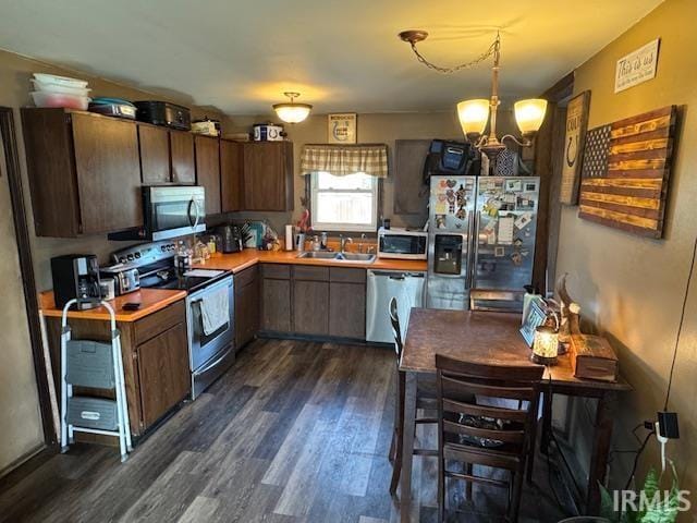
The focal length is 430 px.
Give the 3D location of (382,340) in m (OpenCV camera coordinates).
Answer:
(0.34, 0.79, 4.35)

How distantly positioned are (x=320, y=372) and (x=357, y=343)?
2.31ft

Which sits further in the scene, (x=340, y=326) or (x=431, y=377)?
(x=340, y=326)

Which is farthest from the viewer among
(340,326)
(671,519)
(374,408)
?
(340,326)

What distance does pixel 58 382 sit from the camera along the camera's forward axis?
278 cm

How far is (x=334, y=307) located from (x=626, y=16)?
3.23 meters

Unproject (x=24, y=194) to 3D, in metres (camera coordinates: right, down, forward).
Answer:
(-1.91, -0.39, 2.55)

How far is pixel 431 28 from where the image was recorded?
2.07m

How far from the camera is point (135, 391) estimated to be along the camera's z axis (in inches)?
107

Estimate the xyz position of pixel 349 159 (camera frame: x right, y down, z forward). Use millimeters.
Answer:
(6, -1109, 4719)

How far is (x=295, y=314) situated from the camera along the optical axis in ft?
14.8

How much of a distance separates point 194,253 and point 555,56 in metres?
3.46

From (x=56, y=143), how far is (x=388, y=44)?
1.98m

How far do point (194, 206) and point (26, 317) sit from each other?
1462 mm

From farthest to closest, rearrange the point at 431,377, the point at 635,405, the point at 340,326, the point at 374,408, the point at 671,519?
the point at 340,326, the point at 374,408, the point at 431,377, the point at 635,405, the point at 671,519

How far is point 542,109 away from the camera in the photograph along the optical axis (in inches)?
81.9

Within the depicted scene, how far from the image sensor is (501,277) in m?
4.02

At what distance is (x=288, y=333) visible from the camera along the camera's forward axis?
4.61 m

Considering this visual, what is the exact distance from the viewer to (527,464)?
2.53m

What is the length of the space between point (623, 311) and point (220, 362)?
118 inches

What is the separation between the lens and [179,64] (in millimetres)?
2773

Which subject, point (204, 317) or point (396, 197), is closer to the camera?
point (204, 317)

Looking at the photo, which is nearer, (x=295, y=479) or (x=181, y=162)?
(x=295, y=479)
